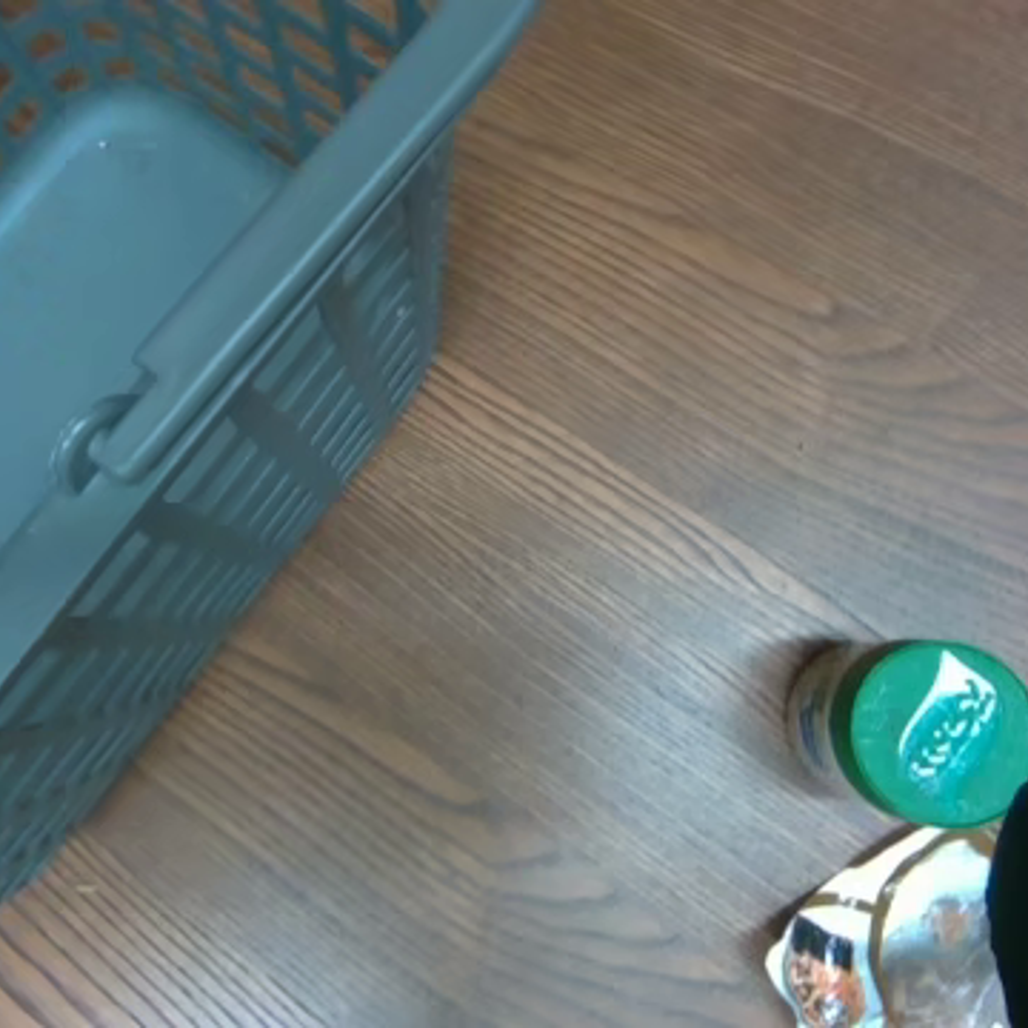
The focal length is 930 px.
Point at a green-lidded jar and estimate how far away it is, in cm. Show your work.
Location: (909, 712)
Edge pixels: (915, 641), (915, 820)
Size in pixels = 820 − 641 = 179 px
Physical size ≈ 6.2 cm
Depth = focal length × physical size / size in pixels = 930 × 6.2 / 179 = 32.2 cm
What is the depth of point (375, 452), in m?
0.447
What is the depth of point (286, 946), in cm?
41.4
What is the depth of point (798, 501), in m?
0.425
